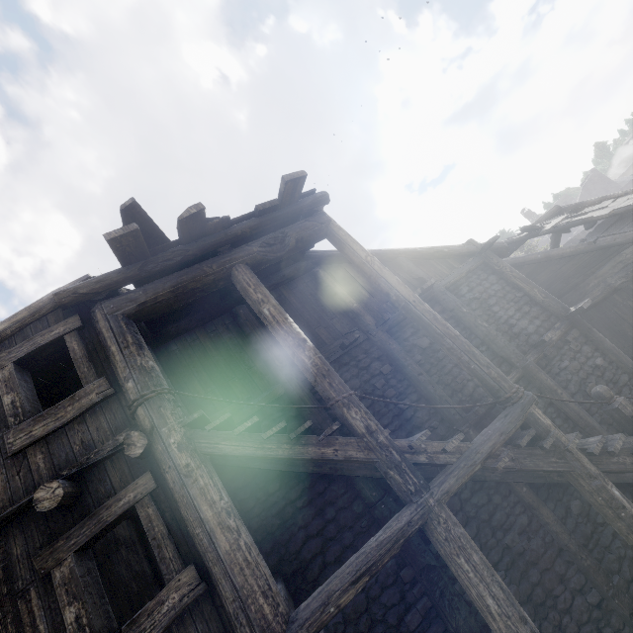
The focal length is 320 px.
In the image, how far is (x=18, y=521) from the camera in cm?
380

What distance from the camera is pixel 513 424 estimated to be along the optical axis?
4832mm

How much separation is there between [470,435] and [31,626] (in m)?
7.29

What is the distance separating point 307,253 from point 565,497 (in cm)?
800

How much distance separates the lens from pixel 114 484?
13.5ft

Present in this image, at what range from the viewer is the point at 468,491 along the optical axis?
6.34 meters

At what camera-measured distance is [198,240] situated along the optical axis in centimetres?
577

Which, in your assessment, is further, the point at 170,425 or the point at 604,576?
the point at 604,576

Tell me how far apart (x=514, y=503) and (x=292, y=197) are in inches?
298

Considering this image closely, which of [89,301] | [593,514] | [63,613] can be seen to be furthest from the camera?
[593,514]

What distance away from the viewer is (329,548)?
5629 millimetres

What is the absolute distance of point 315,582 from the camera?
5371 mm

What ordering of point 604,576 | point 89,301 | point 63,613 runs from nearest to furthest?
1. point 63,613
2. point 89,301
3. point 604,576

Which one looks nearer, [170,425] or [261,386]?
[170,425]

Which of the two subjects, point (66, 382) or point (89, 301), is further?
point (66, 382)

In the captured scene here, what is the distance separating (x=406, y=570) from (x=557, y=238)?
16.2 metres

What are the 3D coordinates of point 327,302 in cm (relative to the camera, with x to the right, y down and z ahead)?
(30, -38, 834)

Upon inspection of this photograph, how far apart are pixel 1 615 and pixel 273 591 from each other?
2.83 metres

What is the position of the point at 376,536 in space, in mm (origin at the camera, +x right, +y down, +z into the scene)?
(753, 2769, 3982)

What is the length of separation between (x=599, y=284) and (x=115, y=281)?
13.9m

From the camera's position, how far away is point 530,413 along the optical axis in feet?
16.3

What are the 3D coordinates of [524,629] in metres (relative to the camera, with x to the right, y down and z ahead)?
(2.35, 3.54, 3.58)

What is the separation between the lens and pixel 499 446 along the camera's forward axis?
4684mm
